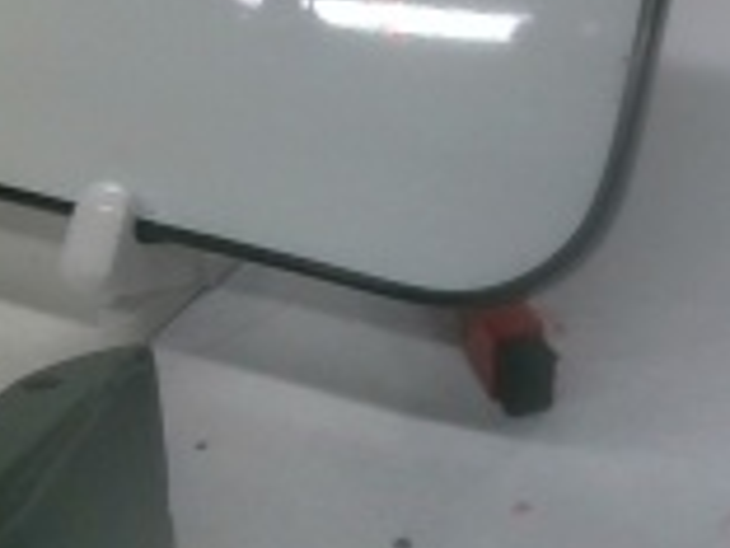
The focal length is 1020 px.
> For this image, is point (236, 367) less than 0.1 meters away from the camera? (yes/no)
No
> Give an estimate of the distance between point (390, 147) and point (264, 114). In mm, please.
My estimate is 27 millimeters.
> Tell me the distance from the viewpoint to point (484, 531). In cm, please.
17.7 centimeters or so.
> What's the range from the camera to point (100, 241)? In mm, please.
Point (100, 241) sits about 207 millimeters away.
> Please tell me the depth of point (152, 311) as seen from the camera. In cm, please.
Its depth is about 22.3 centimeters.
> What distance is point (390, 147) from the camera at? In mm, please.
Roughly 189 millimeters.
